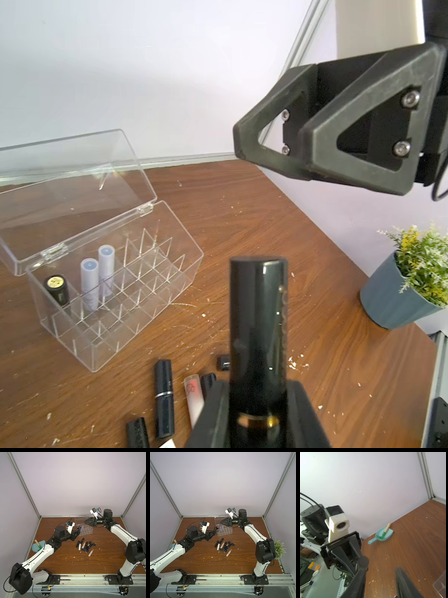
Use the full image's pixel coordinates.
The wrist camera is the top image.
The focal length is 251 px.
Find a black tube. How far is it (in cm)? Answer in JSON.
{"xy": [57, 289], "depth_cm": 25.4}
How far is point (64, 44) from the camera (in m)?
0.36
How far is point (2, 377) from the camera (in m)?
0.25
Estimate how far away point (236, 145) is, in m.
0.13
